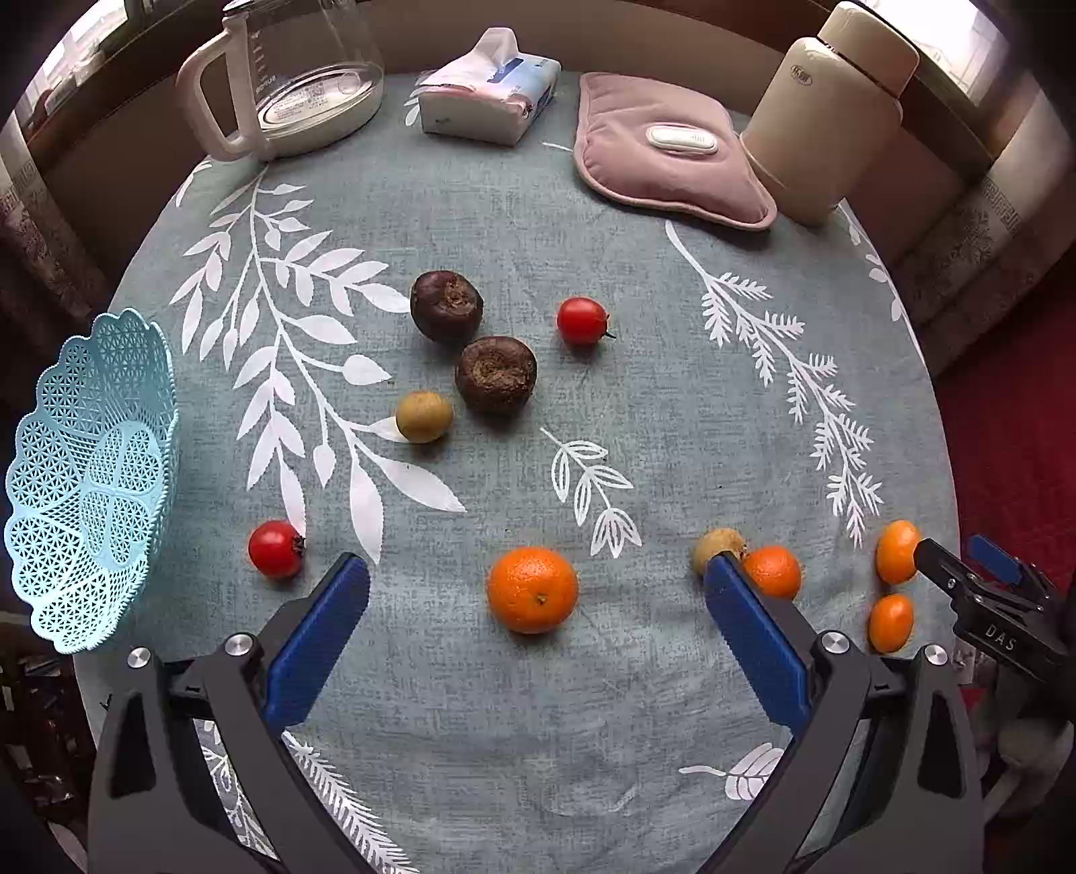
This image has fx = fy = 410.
In reality, the orange seen at x=533, y=590 is 1.6 inches wide.
